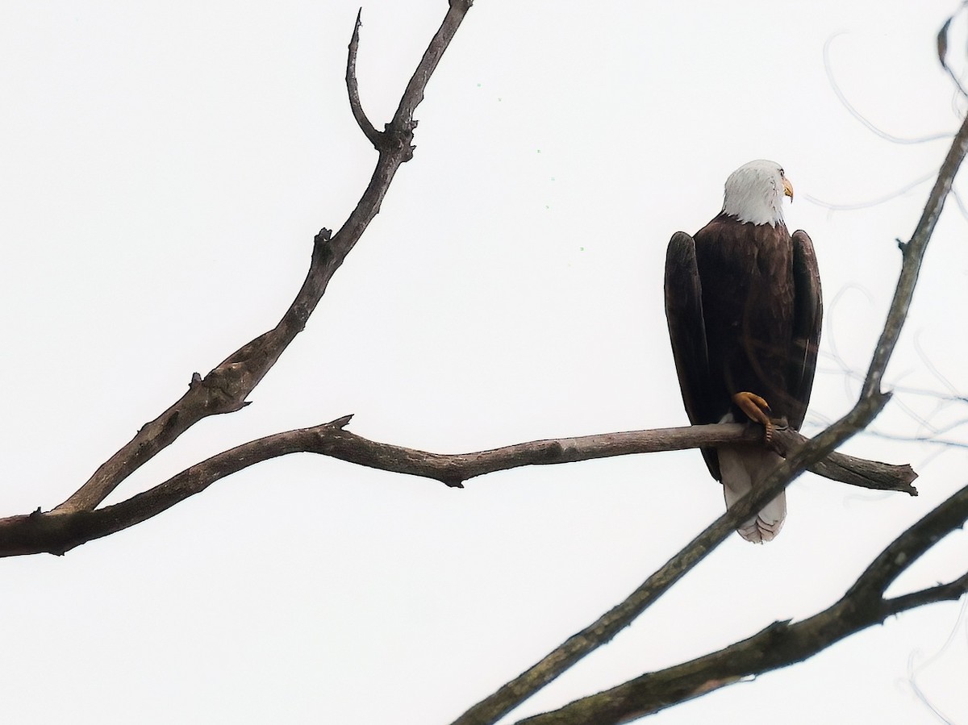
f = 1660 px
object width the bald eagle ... 0.31 m
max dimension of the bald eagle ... 0.78 m
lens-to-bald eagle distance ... 3.42 m
